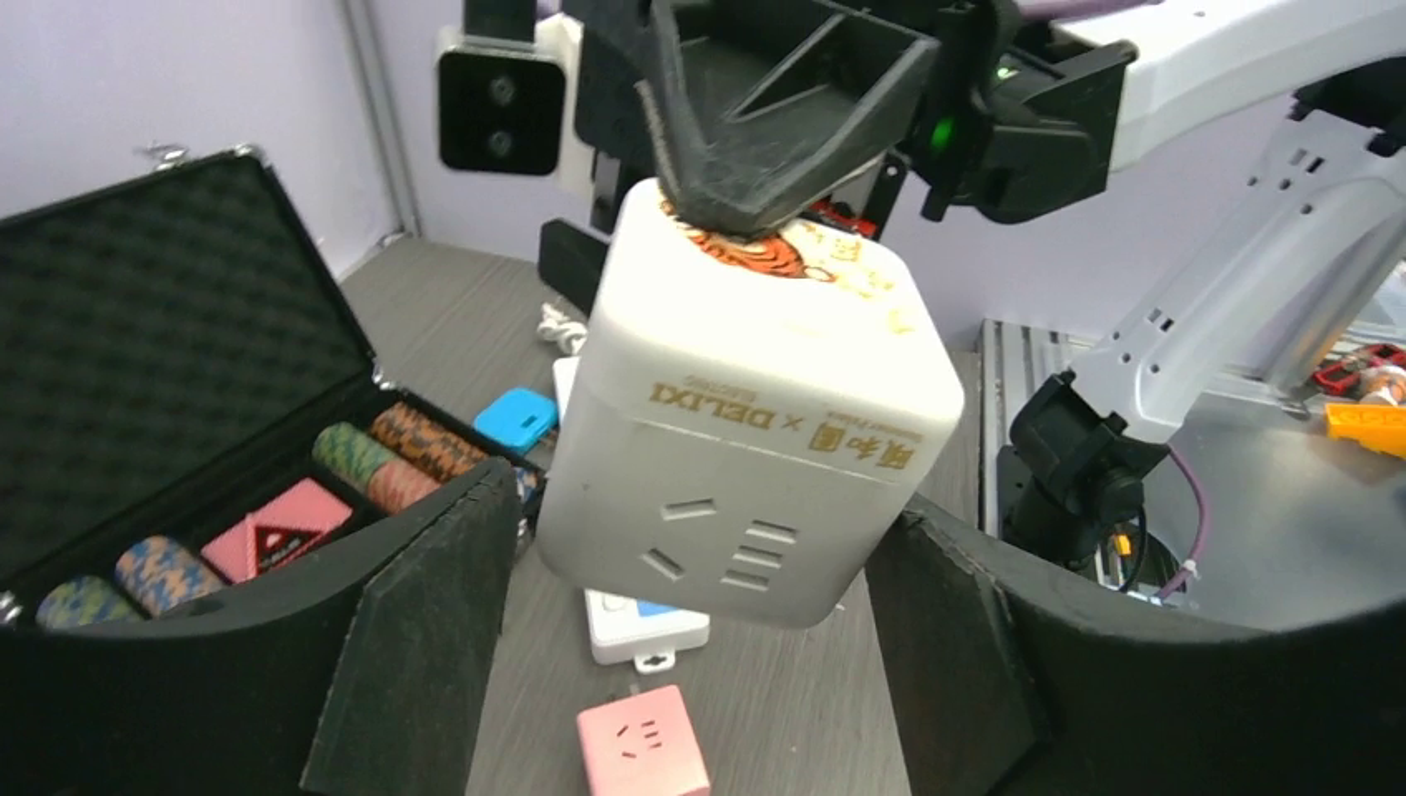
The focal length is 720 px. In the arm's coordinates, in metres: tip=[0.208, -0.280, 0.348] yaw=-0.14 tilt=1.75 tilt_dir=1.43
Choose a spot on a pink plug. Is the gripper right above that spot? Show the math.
Pink plug: at (642, 753)
Going straight down, the gripper lands at: (687, 488)
Error right in the picture ≈ -0.023 m
Error up in the picture ≈ 0.068 m, ignoring height (the point only appears below the landing spot because of the viewpoint)
Picture right, in the arm's axes = (cos(yaw), sin(yaw)) = (cos(-0.14), sin(-0.14)) = (0.990, -0.140)
Picture up, in the arm's axes = (-sin(yaw), cos(yaw)) = (0.140, 0.990)
Move = error right × picture right + error up × picture up = -0.023 × (0.990, -0.140) + 0.068 × (0.140, 0.990) = (-0.013, 0.071) m
New position = tip + move = (0.208, -0.280) + (-0.013, 0.071) = (0.195, -0.209) m
Length of the move = √((-0.013)² + 0.071²) = 0.072 m
Lined up (within 0.02 m)? 0.072 ≥ 0.02, so no
